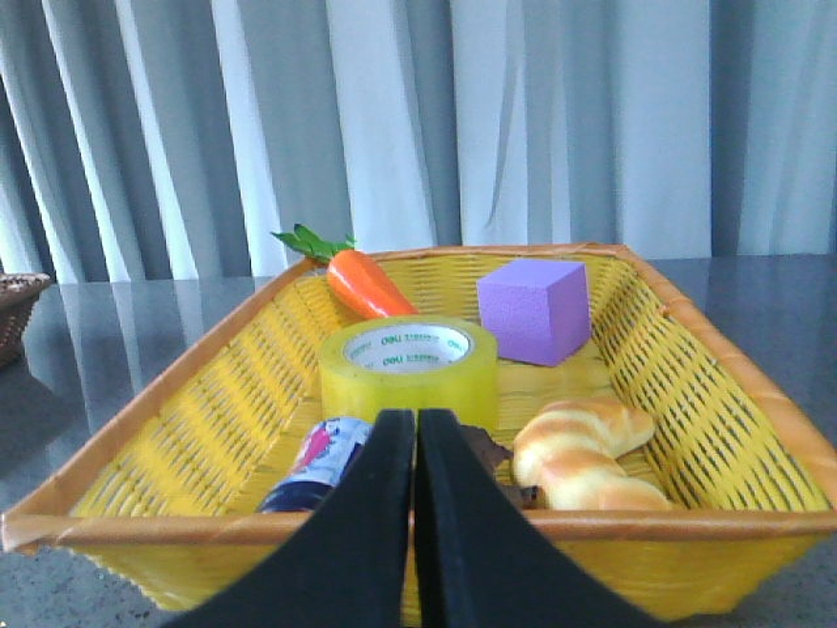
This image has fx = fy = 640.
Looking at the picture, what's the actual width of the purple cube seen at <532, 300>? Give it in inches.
3.2 inches or so.
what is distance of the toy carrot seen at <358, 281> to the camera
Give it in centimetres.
I'd say 52.4 centimetres.
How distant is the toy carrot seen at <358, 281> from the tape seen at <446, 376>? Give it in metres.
It comes to 0.189 metres.
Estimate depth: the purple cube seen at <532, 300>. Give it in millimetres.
The purple cube seen at <532, 300> sits about 456 millimetres away.
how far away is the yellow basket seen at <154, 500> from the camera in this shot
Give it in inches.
I'd say 11.8 inches.
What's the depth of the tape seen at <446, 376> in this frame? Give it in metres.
About 0.355 metres.
